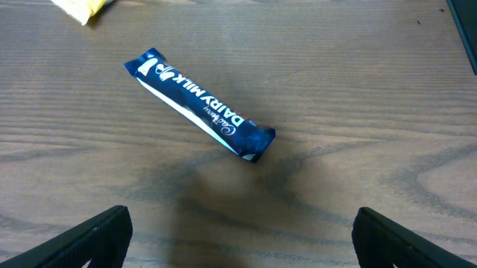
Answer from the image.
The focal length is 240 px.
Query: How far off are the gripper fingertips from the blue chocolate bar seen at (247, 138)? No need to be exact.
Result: 10 cm
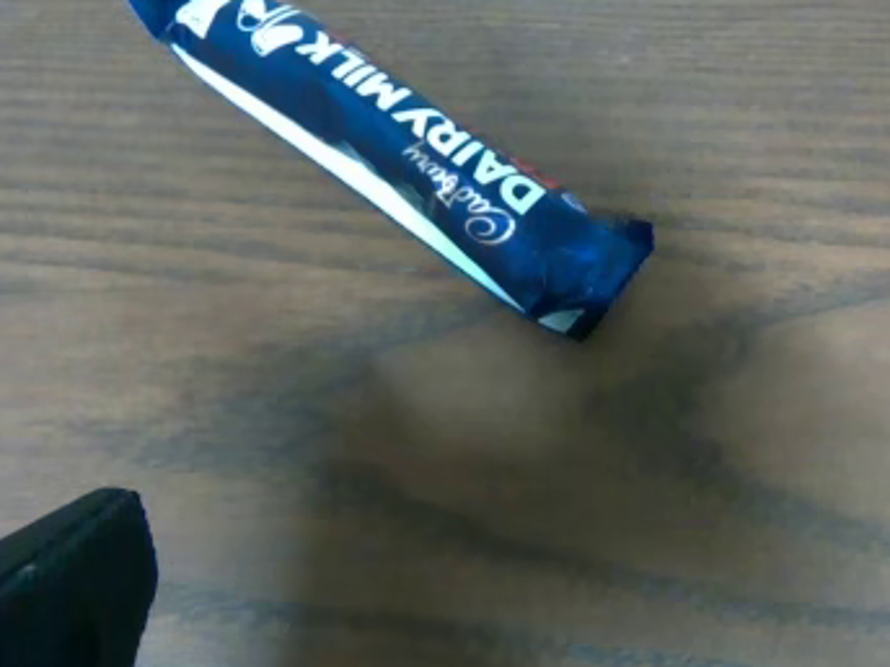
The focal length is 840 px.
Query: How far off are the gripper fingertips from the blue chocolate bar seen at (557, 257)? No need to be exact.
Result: 10 cm
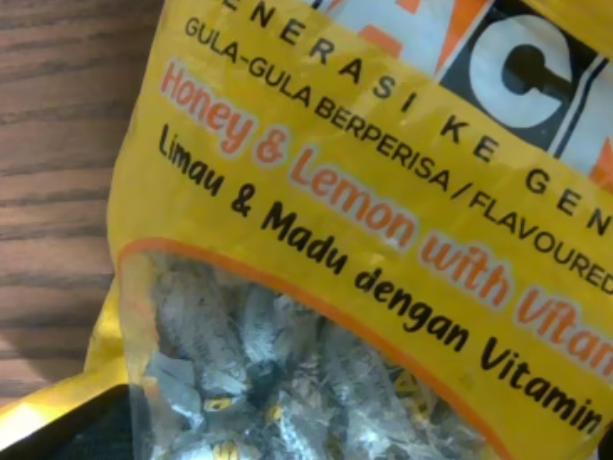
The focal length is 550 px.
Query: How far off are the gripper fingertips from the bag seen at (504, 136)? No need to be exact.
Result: 5 cm
